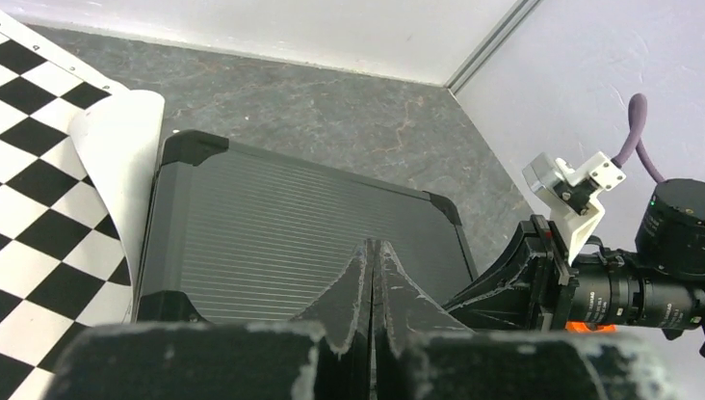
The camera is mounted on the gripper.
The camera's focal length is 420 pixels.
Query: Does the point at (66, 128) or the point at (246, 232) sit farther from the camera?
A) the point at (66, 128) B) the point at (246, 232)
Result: A
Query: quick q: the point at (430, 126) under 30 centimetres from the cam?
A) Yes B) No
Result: B
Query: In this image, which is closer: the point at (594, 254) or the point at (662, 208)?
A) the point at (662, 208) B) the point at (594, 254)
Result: A
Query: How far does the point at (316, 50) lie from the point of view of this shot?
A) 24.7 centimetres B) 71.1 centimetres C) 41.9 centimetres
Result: B
